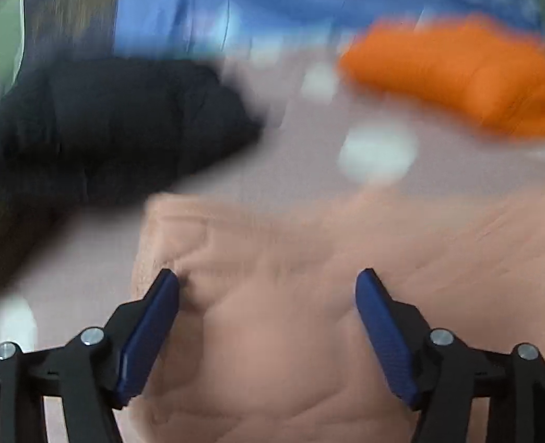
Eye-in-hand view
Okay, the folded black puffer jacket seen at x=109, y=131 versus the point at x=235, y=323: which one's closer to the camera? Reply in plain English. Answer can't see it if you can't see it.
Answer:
I'd say the point at x=235, y=323.
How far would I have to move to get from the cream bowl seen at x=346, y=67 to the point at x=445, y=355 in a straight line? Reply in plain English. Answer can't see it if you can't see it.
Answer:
can't see it
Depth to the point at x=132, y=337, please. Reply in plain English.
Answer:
That's 7.8 cm.
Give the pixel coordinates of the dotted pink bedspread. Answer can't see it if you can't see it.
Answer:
x=307, y=131
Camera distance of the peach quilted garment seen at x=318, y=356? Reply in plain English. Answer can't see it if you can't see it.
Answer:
It's roughly 11.4 cm from the lens.
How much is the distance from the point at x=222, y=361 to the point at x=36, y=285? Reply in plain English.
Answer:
They're about 20.7 cm apart.
